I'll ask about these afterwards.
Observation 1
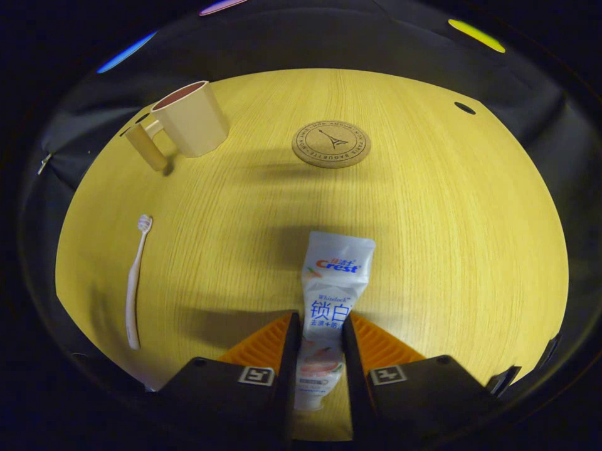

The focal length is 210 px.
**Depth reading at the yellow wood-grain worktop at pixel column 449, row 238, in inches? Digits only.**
6.2

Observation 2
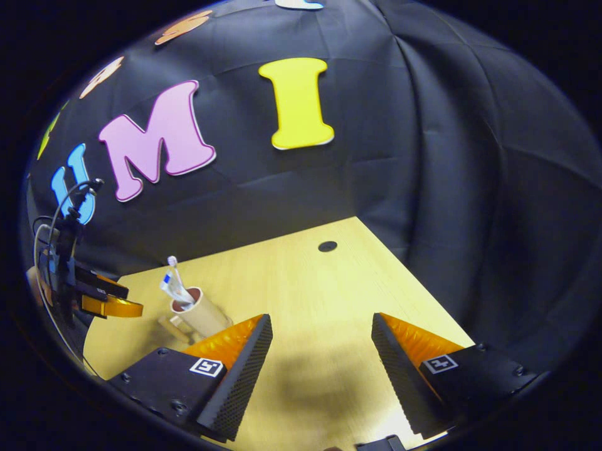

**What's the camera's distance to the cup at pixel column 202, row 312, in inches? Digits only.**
11.4

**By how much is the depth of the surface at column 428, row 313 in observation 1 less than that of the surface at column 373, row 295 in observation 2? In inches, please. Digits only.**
8.0

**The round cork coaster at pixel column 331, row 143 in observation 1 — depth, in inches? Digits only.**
8.7

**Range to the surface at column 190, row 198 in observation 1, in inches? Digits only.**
8.2

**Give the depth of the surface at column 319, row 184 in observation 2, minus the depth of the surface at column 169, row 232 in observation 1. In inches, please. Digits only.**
14.8

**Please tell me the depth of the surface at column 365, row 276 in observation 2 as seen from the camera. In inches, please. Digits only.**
15.5

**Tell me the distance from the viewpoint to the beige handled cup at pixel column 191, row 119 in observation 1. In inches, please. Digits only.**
7.2

